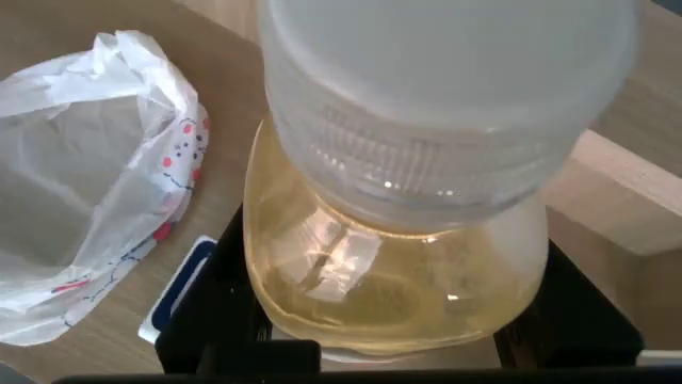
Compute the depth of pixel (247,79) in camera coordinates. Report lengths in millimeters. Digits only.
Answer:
508
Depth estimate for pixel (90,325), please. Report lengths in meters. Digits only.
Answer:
0.35
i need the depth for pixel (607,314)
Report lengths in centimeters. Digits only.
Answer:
7
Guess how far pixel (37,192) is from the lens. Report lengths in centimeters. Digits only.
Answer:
38
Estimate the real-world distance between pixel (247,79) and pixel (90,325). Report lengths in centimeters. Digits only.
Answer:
36
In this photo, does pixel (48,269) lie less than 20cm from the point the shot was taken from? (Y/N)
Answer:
N.
